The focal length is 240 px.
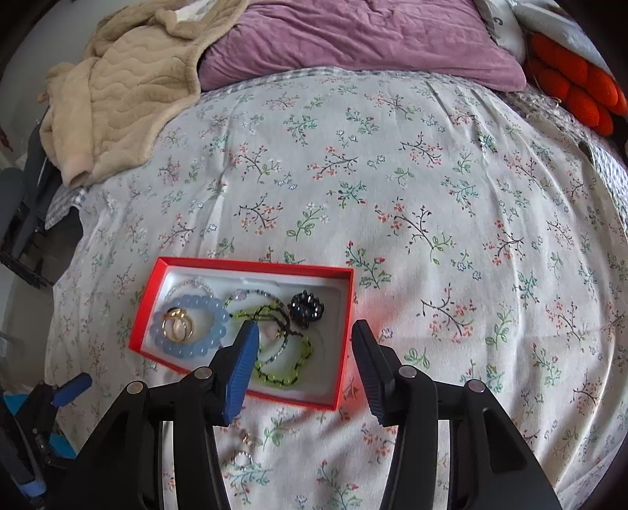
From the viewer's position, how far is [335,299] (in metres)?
0.17

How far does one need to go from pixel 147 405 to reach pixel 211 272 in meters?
0.15

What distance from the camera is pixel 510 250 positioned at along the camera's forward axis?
181 millimetres

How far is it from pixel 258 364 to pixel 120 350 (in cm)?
20.8

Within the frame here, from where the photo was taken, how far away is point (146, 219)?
0.977ft

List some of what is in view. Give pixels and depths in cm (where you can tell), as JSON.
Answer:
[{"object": "green bead strand", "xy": [291, 377]}, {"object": "red jewelry box", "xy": [155, 292], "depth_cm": 19.3}, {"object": "black ring", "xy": [307, 308]}, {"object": "beige blanket", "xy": [118, 94]}, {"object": "blue bead bracelet", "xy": [212, 339]}]

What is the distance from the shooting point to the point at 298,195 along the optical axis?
26.1 cm

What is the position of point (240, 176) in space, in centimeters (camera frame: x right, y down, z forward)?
(-8.8, -11.7, 29.4)

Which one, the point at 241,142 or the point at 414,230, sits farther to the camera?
the point at 241,142

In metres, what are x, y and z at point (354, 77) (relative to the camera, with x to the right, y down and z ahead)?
(0.082, -0.325, 0.317)

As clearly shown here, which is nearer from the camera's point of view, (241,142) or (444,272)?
(444,272)

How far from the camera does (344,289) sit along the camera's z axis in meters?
0.17

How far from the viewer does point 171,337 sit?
17.4 centimetres

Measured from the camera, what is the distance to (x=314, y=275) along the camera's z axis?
0.17m

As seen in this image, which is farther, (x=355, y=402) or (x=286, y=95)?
(x=286, y=95)

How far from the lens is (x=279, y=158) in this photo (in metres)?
0.29

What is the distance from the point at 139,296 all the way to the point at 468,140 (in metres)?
0.46

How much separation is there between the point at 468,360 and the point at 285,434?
6.33 inches
